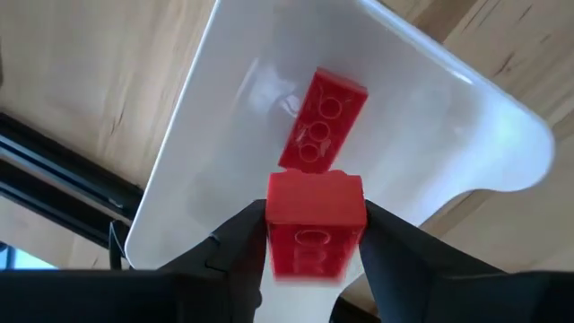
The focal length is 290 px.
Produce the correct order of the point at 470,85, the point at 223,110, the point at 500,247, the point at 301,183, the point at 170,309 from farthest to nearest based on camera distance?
the point at 500,247 > the point at 223,110 > the point at 470,85 > the point at 301,183 > the point at 170,309

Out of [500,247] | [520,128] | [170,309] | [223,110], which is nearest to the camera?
[170,309]

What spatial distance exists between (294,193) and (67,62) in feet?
0.715

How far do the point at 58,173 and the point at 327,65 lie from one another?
24.4 centimetres

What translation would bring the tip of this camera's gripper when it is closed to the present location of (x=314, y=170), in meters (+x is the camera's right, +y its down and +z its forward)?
(0.006, -0.015, 0.079)

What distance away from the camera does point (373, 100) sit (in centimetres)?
18.8

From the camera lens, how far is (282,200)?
95 millimetres

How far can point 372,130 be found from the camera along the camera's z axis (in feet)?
0.649

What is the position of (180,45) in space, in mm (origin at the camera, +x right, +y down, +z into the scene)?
(-72, -79, 193)

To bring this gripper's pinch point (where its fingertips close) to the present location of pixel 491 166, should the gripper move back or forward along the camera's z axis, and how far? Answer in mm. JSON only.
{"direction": "forward", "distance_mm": 29}

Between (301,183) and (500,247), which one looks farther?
(500,247)

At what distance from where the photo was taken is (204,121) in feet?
0.718

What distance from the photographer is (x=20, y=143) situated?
0.790 feet

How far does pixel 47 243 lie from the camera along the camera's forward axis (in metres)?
0.324

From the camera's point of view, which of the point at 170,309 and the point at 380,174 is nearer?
the point at 170,309

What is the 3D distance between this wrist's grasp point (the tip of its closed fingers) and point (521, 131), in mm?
97

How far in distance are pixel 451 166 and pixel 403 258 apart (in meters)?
0.130

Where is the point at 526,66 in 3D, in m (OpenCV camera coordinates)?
(0.139, -0.057, 0.167)

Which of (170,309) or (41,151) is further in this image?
(41,151)

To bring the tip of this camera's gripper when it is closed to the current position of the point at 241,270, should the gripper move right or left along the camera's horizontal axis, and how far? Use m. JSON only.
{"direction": "left", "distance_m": 0.021}

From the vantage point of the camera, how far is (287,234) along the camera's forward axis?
95 millimetres

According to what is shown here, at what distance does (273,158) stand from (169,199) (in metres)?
0.103

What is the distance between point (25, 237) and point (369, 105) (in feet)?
1.295

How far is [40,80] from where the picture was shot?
0.222 meters

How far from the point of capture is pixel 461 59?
0.171 metres

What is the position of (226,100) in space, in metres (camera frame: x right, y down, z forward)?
(-0.045, -0.045, 0.208)

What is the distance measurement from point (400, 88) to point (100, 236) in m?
0.303
